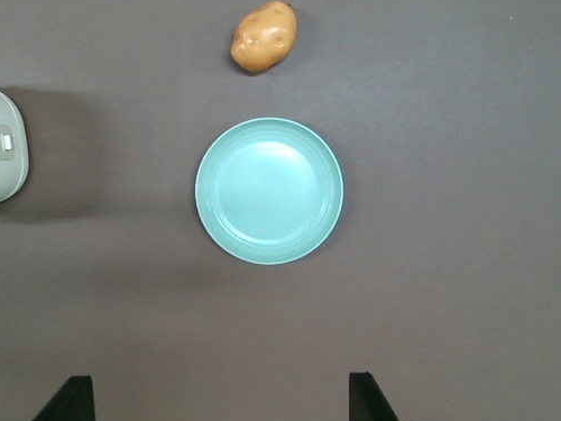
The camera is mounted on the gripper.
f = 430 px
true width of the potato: 0.090 m
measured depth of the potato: 0.514 m
